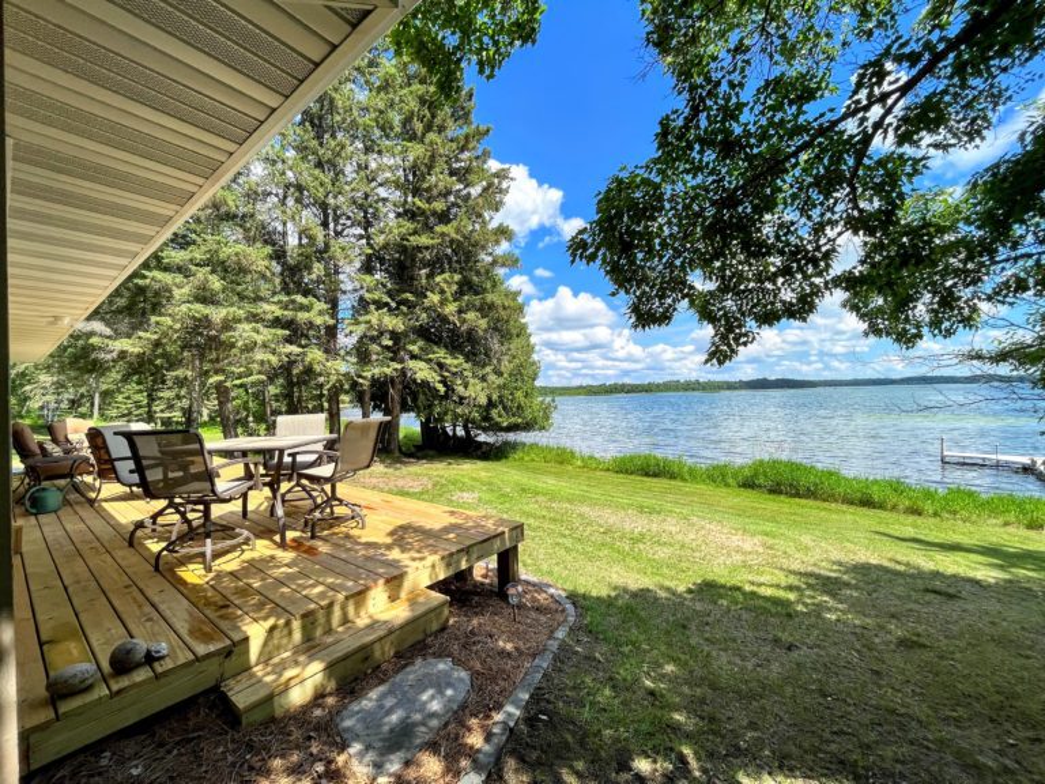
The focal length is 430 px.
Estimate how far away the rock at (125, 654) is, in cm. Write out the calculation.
Endpoints: (108, 657), (146, 657)
True size ≈ 16.1 cm
Size in the image = 146 − 108 = 38 px
Distance = focal length × true size ÷ size in the image = 430 × 16.1 ÷ 38 = 182.2 cm
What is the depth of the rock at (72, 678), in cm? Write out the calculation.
Endpoints: (46, 690), (99, 672)
True size ≈ 22.5 cm
Size in the image = √((99 − 46)² + (690 − 672)²) = 56 px
Distance = focal length × true size ÷ size in the image = 430 × 22.5 ÷ 56 = 172.8 cm
